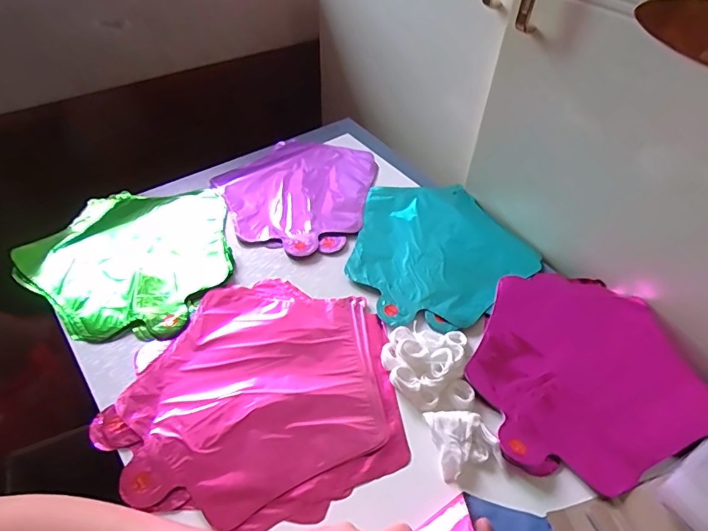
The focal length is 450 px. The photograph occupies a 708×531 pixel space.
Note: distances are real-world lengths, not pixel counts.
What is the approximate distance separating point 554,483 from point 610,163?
1.376 feet

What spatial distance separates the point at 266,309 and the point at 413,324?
16.5 cm

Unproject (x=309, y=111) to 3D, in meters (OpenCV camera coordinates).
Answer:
(-0.105, -0.361, 1.060)

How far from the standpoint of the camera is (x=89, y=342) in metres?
0.479

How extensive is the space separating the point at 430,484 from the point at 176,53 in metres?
1.026

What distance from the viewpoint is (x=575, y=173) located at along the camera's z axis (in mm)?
619

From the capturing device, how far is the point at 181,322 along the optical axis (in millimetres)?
490

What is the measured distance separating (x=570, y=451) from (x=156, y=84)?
94.1cm

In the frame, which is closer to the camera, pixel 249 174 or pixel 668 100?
pixel 668 100

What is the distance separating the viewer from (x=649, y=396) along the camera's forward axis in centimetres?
45.5

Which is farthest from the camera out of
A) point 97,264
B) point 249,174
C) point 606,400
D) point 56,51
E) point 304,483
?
point 56,51

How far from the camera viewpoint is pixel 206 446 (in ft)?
1.321

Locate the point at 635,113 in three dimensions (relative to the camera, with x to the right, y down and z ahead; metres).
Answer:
(0.348, -0.188, 0.560)

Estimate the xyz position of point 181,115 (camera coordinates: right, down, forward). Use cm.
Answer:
(-36.0, -31.3, 94.5)

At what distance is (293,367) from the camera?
1.513ft

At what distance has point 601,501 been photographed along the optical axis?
0.388 meters

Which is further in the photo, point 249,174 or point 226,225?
point 249,174

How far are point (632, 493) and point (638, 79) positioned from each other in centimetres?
44.9

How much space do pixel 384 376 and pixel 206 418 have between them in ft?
0.576

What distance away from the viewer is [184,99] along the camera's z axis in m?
0.934

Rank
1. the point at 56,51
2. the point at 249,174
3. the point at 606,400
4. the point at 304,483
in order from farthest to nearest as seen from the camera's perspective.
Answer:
1. the point at 56,51
2. the point at 249,174
3. the point at 606,400
4. the point at 304,483

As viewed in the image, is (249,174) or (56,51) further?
(56,51)

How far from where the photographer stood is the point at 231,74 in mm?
977
